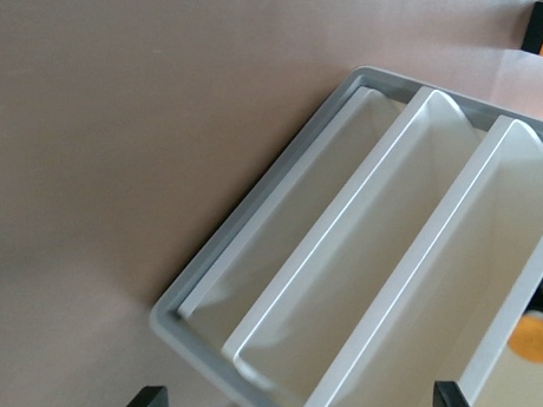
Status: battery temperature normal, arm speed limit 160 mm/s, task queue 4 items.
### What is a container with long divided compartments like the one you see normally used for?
Sorting and storing small items

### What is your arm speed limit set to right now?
160 mm/s

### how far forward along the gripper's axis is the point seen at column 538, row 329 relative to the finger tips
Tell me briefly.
The point seen at column 538, row 329: 139 mm.

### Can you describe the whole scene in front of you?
A grey-rimmed organizer with long, pale compartments sits at an angle on a plain brownish surface. The compartments that I can see clearly look empty. Dark gripper parts show at the bottom edge, and part of something orange and rounded is visible at the right edge.

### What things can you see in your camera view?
A divided organizer, a brownish surface, dark gripper parts, part of an orange rounded object, and a black item in the top right corner

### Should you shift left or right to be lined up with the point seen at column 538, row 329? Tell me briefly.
The point seen at column 538, row 329? right.

